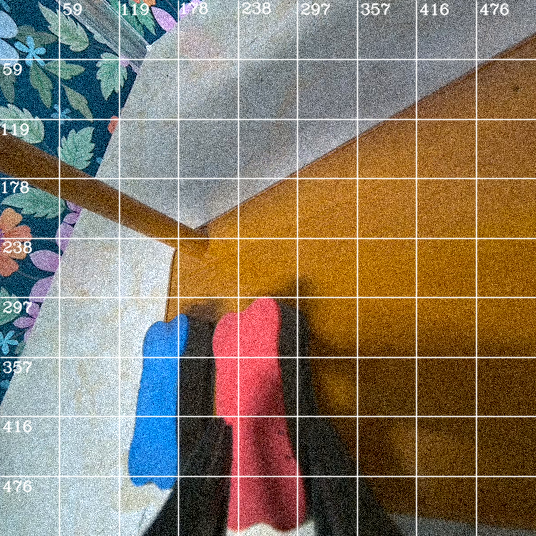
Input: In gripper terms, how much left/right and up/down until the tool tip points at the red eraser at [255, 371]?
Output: left by 0.2 cm, up by 0.5 cm
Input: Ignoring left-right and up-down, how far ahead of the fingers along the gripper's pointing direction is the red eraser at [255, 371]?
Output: 1.9 cm
